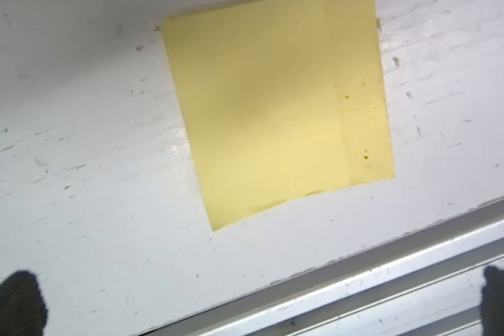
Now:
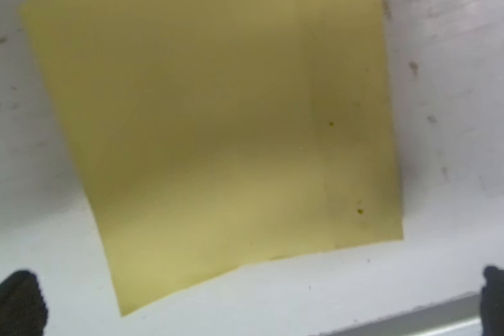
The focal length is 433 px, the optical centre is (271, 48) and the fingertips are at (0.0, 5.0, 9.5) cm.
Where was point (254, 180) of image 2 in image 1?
[298, 137]
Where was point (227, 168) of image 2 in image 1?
[281, 129]
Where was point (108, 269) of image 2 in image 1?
[203, 204]
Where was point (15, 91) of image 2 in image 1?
[143, 82]
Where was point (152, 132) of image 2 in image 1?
[234, 106]
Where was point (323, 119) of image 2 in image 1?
[342, 94]
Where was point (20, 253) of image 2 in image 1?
[134, 200]
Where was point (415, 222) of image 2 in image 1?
[402, 165]
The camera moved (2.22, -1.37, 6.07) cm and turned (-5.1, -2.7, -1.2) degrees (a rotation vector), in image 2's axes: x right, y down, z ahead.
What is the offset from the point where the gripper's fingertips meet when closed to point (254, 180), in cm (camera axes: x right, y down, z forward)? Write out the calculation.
In image 1: (298, 137)
Lens distortion: small
With the camera's turn undone = (298, 137) rotated by (5.1, 2.7, 1.2) degrees = (317, 98)
Parallax in y = 98 - 180 = -82 px
Pixels from centre = 98 - 48 = 50 px
Depth = (focal length · move down - pixels from centre · move ahead) / parallax = (433 · (-1.37) - 50 · 6.07) / (-82) = (-593.21 - 303.5) / (-82) = -896.71 / (-82) = 10.9 cm
Right of the camera ≈ -0.4 cm
Down from the camera ≈ 3.1 cm
From the fingertips = (right, down, depth) - fingertips = (-0.4, 3.1, 10.9) - (0.0, 5.0, 9.5) = (-0.4, -1.9, 1.4) cm
Would the fingertips close on that exact spot? no
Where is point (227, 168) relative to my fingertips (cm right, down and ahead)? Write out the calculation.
In image 1: (281, 129)
Lens distortion: small
With the camera's turn undone = (281, 129) rotated by (5.1, 2.7, 1.2) degrees = (300, 90)
Parallax in y = 90 - 168 = -78 px
Pixels from centre = 90 - 48 = 42 px
Depth = (focal length · move down - pixels from centre · move ahead) / parallax = (433 · (-1.37) - 42 · 6.07) / (-78) = (-593.21 - 254.94) / (-78) = -848.15 / (-78) = 10.9 cm
Right of the camera ≈ -1.1 cm
Down from the camera ≈ 2.8 cm
From the fingertips = (right, down, depth) - fingertips = (-1.1, 2.8, 10.9) - (0.0, 5.0, 9.5) = (-1.1, -2.2, 1.4) cm
Would the fingertips close on that exact spot? no
